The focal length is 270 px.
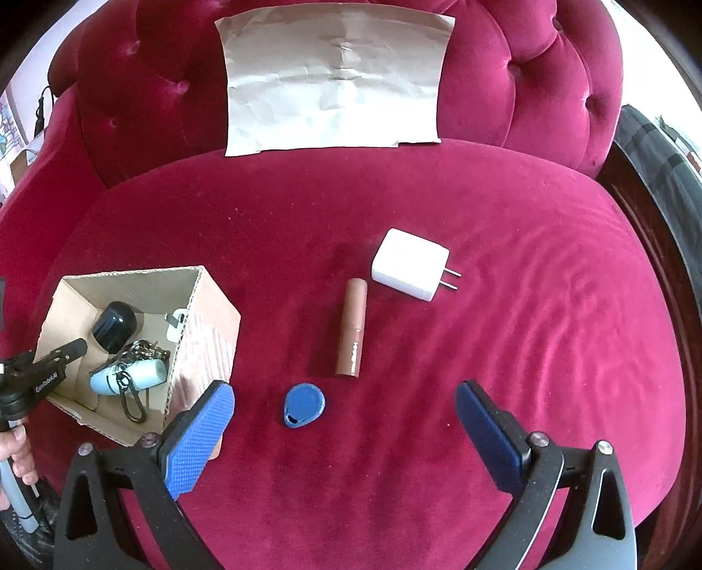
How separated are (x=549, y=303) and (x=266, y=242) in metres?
0.273

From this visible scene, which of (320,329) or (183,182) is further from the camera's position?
(183,182)

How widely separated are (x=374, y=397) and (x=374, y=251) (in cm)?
12.2

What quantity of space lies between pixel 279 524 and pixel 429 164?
0.386m

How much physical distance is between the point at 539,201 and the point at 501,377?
0.237 m

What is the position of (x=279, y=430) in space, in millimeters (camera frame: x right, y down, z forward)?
(-45, 87, 170)

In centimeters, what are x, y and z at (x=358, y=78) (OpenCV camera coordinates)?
(1.8, -31.1, 27.4)

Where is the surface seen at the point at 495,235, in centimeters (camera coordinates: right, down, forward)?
(14.9, -6.9, 23.3)

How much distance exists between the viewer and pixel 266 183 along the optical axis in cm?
28.4

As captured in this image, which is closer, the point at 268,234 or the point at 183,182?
the point at 268,234

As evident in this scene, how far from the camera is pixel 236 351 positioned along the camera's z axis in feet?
0.647

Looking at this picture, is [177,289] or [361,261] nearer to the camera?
[177,289]

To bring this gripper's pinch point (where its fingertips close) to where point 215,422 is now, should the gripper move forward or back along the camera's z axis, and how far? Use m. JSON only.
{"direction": "back", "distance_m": 0.040}

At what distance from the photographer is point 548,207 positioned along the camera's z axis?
0.252m

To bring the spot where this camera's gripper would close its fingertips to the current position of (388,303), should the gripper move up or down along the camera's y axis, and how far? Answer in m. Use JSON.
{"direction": "up", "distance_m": 0.038}

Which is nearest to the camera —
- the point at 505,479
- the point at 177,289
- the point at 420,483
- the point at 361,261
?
the point at 505,479

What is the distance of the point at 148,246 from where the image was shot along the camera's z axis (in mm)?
257

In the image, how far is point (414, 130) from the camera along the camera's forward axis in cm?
31.0

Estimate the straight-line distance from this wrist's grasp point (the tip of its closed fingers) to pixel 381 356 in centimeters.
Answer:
6.7

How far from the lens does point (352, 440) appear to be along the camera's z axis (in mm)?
165

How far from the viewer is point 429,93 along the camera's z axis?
0.930 feet

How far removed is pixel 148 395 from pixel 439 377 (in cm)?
23.5

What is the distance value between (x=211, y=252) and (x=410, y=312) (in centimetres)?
19.5

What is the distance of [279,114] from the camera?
30.5 cm

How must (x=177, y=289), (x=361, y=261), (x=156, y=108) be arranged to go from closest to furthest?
(x=177, y=289) < (x=361, y=261) < (x=156, y=108)

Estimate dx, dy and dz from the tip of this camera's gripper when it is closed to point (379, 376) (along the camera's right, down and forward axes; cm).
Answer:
(2.3, 1.4, 5.6)

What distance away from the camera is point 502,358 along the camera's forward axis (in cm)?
18.2
